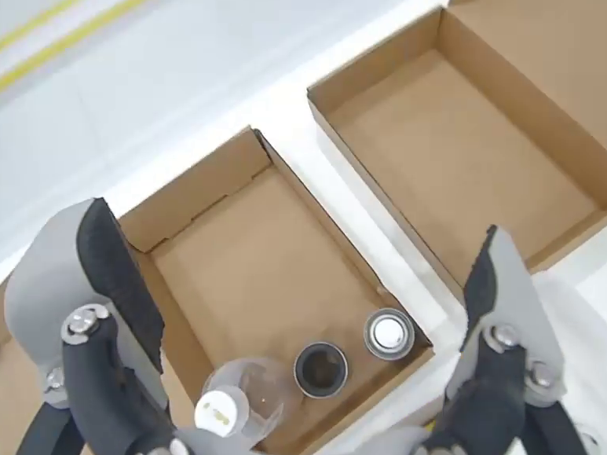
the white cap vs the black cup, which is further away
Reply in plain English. Seen from the camera, of the white cap and the black cup the further one is the black cup.
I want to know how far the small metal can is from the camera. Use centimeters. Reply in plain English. Relative to the camera, the small metal can sits at a depth of 31.9 cm.
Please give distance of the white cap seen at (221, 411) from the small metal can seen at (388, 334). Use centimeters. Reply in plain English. A straight line from the white cap to the small metal can would be 14.8 cm long.
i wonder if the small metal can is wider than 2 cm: Yes
